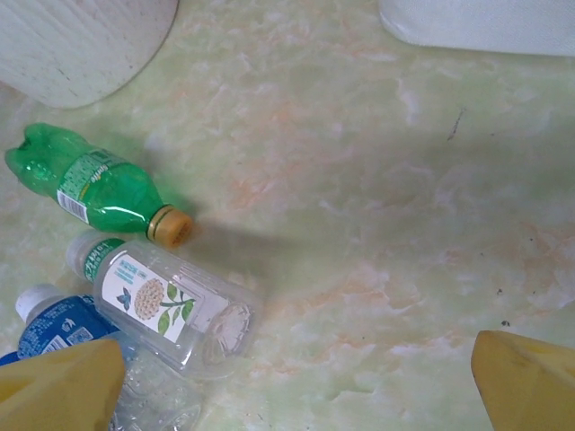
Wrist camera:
Which way to the green bottle from the tool tip, left or right?
left

From this vantage point, how far off is the blue label near (73,322)? Use mm. Leave out the unit.
230

Project the fingertip-to-green bottle vector onto the approach axis: how long is it? Use mm. Leave out the unit.
176

Lateral offset direction of the yellow cap relative to the TCP: left or right?
left

